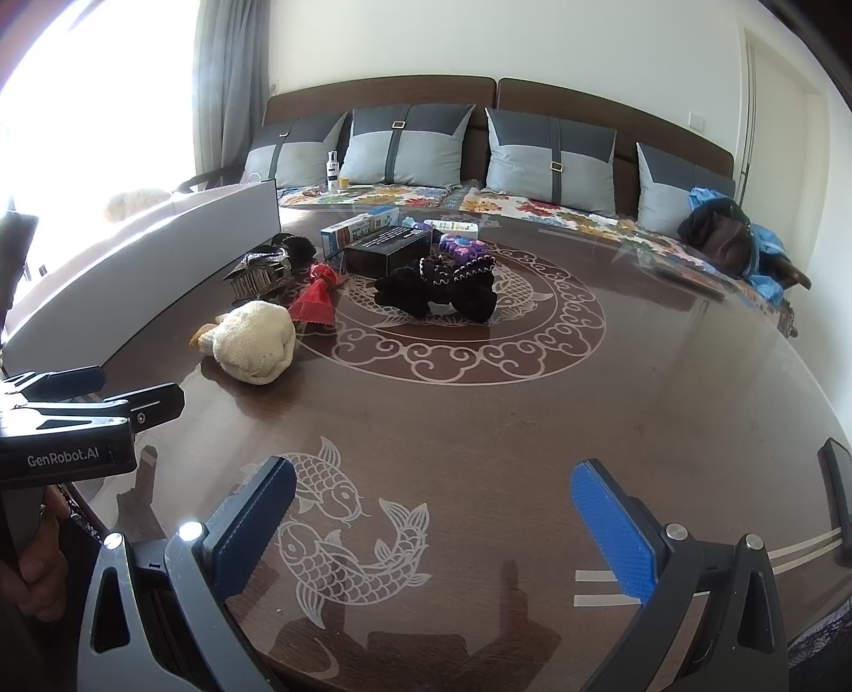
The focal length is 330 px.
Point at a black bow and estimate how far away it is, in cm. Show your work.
Pixel: (409, 289)
Edges: (376, 289), (491, 289)
Span in the image = 491 − 376 = 115 px
Actual span ≈ 9.9 cm
Depth = focal length × actual span ÷ span in the image = 330 × 9.9 ÷ 115 = 28.4 cm
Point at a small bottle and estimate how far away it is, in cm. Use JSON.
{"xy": [333, 169], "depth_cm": 106.5}
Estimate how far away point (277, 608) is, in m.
0.106
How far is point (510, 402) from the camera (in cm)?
21.5
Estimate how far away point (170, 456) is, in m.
0.160
